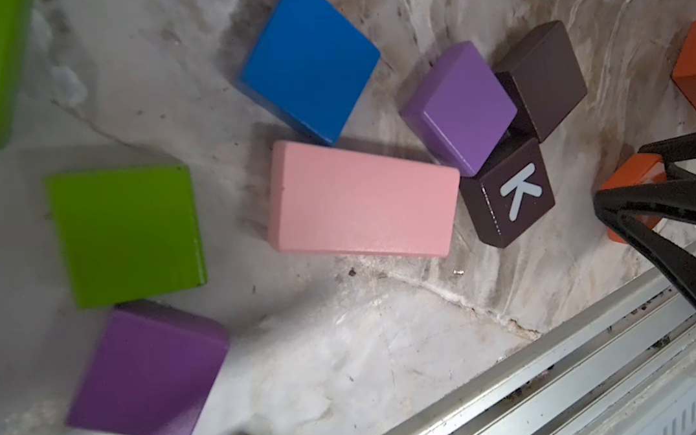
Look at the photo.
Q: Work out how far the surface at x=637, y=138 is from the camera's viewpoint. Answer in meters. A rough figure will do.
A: The depth is 0.20 m.
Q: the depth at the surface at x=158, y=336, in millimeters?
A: Maybe 120 mm.
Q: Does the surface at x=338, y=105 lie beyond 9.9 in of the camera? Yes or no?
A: no
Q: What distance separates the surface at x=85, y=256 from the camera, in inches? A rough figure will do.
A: Maybe 4 in.
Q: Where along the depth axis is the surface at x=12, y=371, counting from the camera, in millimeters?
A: Its depth is about 124 mm.
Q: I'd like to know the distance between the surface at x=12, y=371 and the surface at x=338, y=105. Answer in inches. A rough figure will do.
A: Around 4 in.
